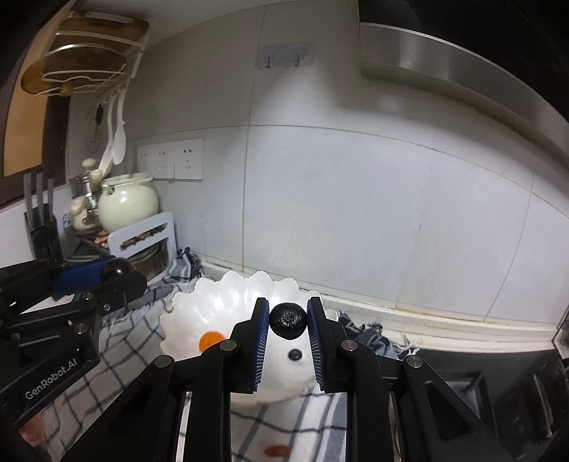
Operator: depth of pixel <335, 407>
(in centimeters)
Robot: Close to 23.1 cm.
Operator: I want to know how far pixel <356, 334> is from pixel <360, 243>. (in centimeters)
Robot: Just about 16.6 cm.
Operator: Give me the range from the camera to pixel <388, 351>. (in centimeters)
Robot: Maybe 30.5 cm.
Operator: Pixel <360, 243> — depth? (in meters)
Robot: 0.380 m from the camera.
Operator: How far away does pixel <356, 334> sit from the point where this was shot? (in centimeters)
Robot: Its depth is about 35.9 cm.
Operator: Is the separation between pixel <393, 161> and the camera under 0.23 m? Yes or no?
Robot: no
